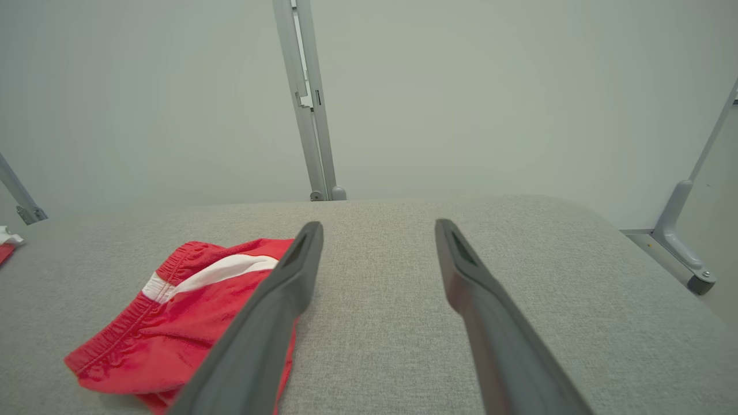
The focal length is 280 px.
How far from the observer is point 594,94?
632mm

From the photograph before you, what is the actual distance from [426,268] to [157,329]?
0.259 metres

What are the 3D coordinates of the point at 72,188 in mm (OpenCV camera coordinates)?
(-922, -58, 857)

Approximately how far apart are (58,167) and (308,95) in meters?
0.816

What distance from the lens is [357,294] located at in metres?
0.291

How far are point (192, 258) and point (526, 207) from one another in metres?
0.445

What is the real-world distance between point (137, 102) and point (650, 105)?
1.249 metres

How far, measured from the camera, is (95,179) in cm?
83.4

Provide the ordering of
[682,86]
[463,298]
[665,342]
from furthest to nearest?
[682,86], [665,342], [463,298]

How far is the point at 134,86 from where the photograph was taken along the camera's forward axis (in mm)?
692

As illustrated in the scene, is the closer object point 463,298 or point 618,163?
point 463,298

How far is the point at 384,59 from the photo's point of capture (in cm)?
63.7

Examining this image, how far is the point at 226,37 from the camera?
628 millimetres

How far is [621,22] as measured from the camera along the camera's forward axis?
0.559 meters

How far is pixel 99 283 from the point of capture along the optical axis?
33.4cm

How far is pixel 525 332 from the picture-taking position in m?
0.065

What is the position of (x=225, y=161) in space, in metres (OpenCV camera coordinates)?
(-0.389, -0.123, 0.779)

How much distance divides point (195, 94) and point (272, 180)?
0.279 m

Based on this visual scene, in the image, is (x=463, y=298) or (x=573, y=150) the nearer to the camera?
(x=463, y=298)

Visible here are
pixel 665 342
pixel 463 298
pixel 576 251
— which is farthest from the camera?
pixel 576 251

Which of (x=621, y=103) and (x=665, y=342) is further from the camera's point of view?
(x=621, y=103)

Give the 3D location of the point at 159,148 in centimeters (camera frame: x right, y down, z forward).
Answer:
(-56.9, -16.0, 77.2)

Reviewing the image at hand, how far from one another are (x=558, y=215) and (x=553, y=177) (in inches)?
15.79
